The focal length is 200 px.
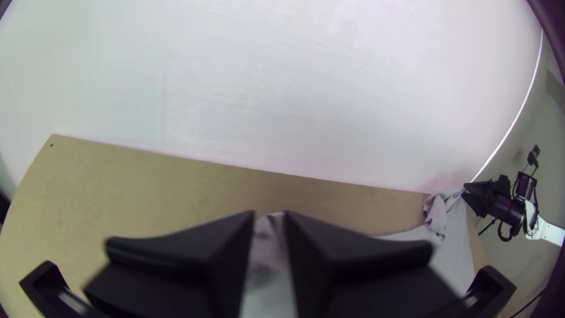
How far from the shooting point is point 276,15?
0.171 m

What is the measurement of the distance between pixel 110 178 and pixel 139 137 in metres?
0.074

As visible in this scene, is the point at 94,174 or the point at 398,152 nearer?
the point at 94,174

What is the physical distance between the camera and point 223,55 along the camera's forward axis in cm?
19.6

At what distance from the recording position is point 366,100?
0.261 metres

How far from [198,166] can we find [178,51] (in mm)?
154

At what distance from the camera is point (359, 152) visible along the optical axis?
33.4 cm

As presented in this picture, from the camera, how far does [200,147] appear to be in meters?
0.278

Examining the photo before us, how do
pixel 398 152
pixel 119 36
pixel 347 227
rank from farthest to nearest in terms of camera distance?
pixel 398 152 > pixel 347 227 > pixel 119 36

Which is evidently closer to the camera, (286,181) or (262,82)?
(262,82)

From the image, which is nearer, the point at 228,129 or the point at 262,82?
the point at 262,82

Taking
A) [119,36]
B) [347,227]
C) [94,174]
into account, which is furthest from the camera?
[347,227]

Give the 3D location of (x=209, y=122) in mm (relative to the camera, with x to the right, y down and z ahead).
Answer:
(-78, -51, 253)

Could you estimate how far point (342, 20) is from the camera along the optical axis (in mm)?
177

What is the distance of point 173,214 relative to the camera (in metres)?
0.207

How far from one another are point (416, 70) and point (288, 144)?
23.8 centimetres

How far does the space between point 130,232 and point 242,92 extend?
0.206m

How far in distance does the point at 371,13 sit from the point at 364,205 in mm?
300

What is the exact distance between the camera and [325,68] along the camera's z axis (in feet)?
0.728

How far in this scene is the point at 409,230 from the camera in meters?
0.311

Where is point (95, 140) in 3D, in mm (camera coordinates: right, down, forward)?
(-269, -33, 228)

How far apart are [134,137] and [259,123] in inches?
7.21

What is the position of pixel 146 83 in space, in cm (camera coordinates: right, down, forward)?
(-14.7, -9.4, 19.8)
